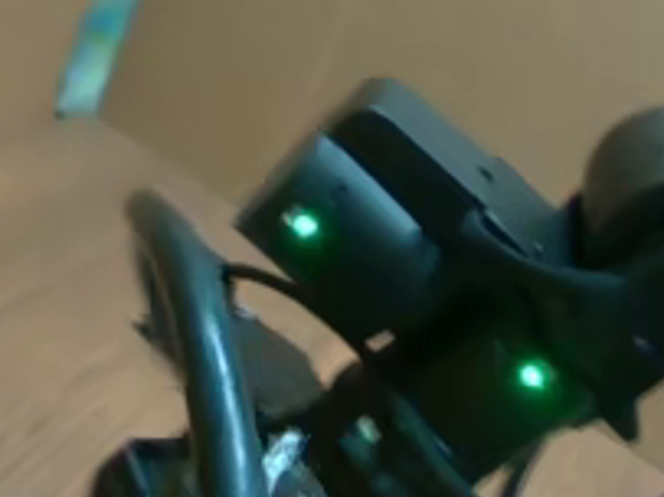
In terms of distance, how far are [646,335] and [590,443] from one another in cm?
71.9

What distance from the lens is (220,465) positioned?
85 millimetres

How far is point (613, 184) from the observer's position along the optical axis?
1.079ft

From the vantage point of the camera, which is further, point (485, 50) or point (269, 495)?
point (485, 50)

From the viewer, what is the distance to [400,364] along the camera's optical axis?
358 mm

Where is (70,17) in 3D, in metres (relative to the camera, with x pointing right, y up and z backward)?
(-0.255, 0.224, -1.003)

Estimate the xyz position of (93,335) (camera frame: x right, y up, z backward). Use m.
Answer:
(-0.187, -0.066, -0.826)

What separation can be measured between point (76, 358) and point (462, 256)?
1.712 feet

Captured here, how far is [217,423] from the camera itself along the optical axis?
0.285 feet

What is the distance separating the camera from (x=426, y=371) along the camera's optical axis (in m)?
0.352

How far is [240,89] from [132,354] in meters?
0.339

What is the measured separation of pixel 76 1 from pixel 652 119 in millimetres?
756

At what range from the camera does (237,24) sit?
1035mm

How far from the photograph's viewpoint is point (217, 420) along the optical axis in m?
0.087

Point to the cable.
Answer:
[204,364]

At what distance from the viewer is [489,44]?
0.947m

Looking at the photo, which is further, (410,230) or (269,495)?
(410,230)
